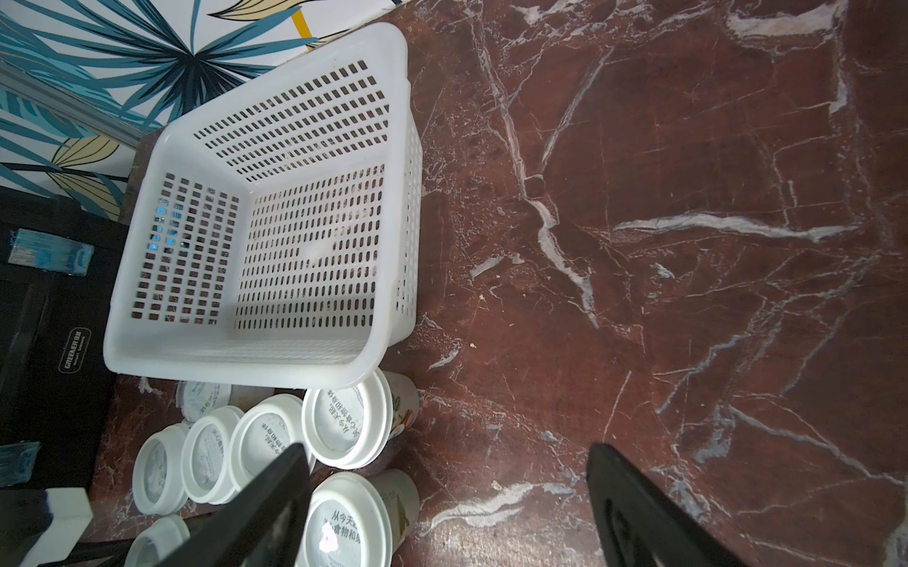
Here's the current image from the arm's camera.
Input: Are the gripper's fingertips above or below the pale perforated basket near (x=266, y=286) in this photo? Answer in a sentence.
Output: In the photo, the gripper's fingertips are below the pale perforated basket near (x=266, y=286).
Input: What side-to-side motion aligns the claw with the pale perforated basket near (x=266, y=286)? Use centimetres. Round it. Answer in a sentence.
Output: To line the gripper up with the pale perforated basket near (x=266, y=286), it needs to move 22 cm left.
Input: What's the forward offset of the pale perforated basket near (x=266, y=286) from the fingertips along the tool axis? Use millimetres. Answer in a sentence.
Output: The approach depth from the fingertips to the pale perforated basket near (x=266, y=286) is about 283 mm.
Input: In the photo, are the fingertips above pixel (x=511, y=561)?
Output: Yes.
